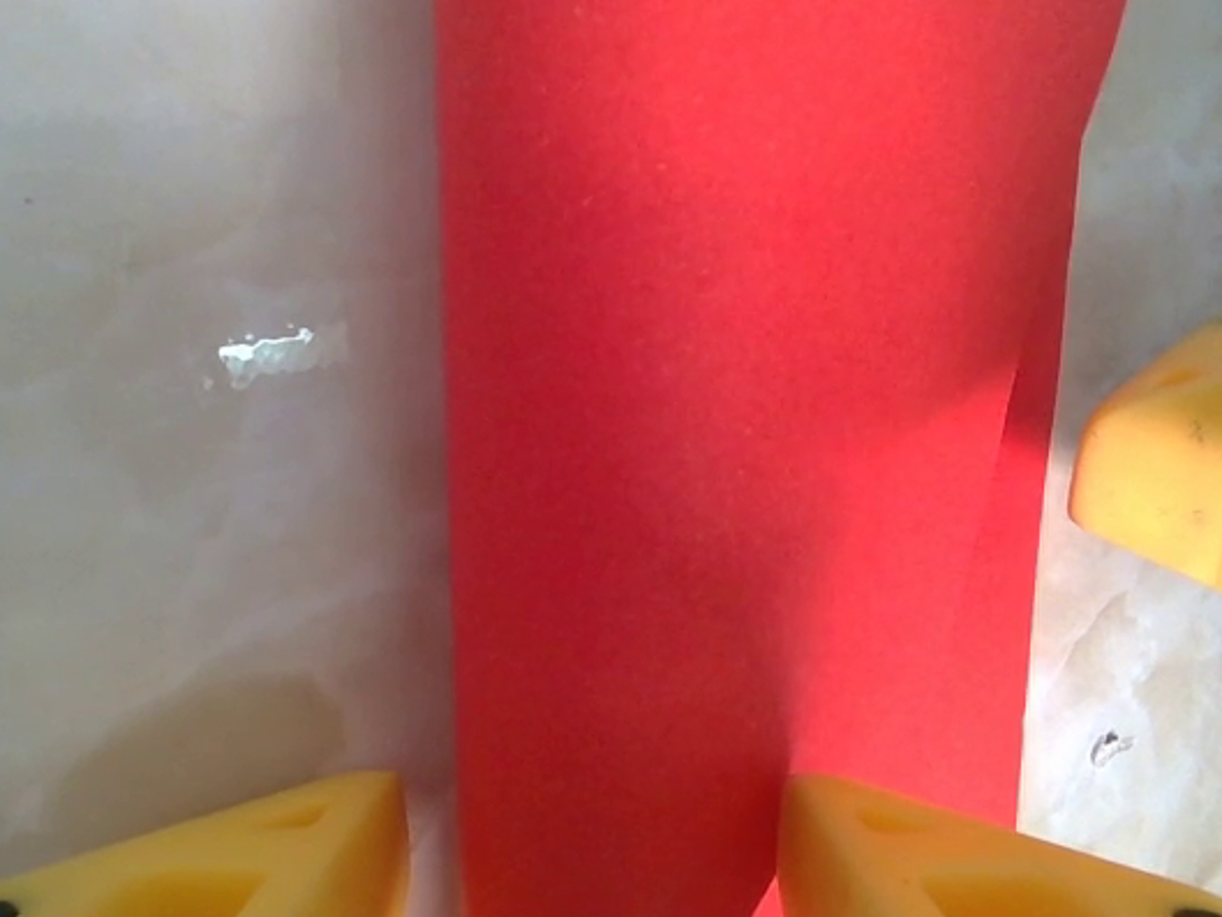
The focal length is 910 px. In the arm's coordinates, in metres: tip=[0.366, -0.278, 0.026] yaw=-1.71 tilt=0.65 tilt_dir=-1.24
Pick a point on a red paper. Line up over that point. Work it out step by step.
Red paper: at (763, 162)
Where the gripper would land: (580, 804)
Error right in the picture ~ 0.025 m
Error up in the picture ~ 0.067 m
Picture right, in the arm's axes = (cos(yaw), sin(yaw)) = (cos(-1.71), sin(-1.71)) = (-0.139, -0.990)
Picture up, in the arm's axes = (-sin(yaw), cos(yaw)) = (0.990, -0.139)
Move = error right * picture right + error up * picture up = 0.025 * (-0.139, -0.990) + 0.067 * (0.990, -0.139) = (0.063, -0.034) m
Target = tip + move = (0.366, -0.278) + (0.063, -0.034) = (0.429, -0.312) m
Distance to move = sqrt(0.063**2 + (-0.034)**2) = 0.072 m
Lined up already (within 0.02 m)? 0.072 >= 0.02, so no
